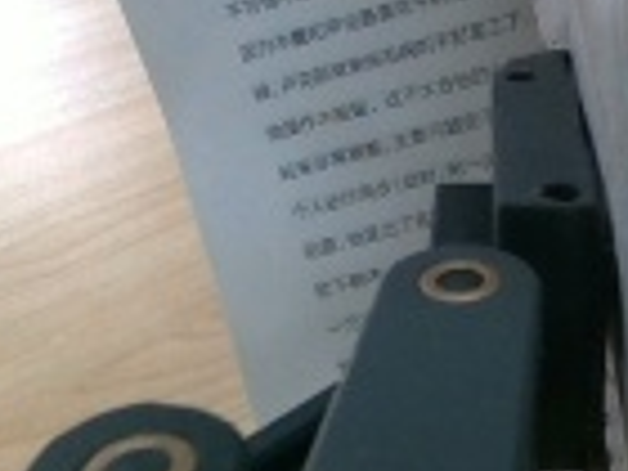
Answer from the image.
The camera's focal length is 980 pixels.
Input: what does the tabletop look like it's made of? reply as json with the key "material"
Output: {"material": "wood"}
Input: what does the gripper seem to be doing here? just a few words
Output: handling a printed page or book
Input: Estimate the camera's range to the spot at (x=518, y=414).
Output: 61 mm
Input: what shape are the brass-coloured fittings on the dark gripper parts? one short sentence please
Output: they're round, like rings.
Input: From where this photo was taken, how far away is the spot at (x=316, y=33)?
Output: 148 mm
